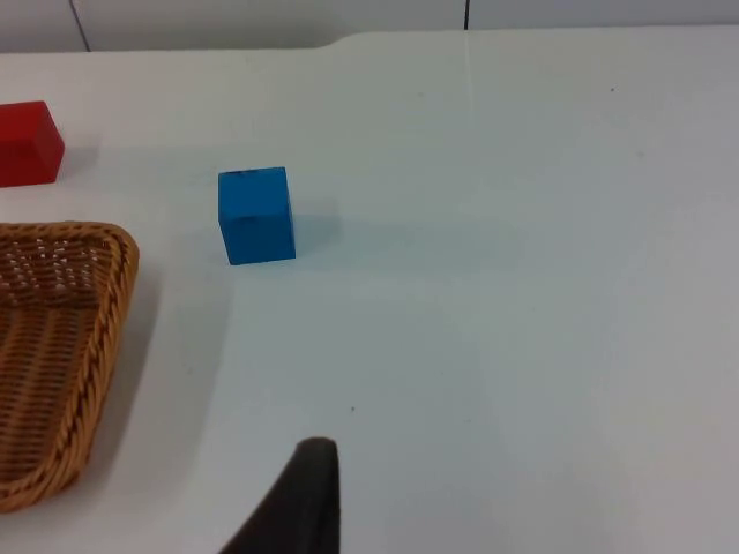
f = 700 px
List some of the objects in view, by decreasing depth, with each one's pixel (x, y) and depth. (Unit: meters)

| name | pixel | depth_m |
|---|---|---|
| red block | [31, 147] | 0.564 |
| blue cube | [254, 206] | 0.494 |
| brown wicker basket | [66, 287] | 0.480 |

